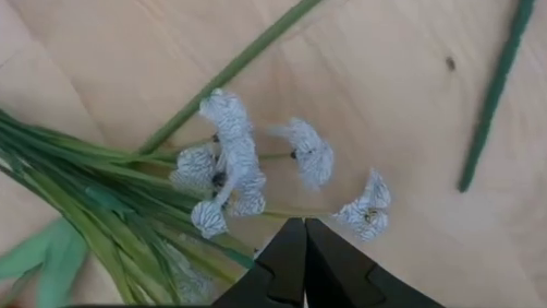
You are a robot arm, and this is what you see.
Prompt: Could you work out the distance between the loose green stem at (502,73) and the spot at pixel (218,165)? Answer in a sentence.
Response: I get 126 millimeters.

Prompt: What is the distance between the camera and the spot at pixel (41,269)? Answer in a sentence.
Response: The depth is 178 millimeters.

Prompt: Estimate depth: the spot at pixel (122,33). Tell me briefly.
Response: Estimated at 163 millimeters.

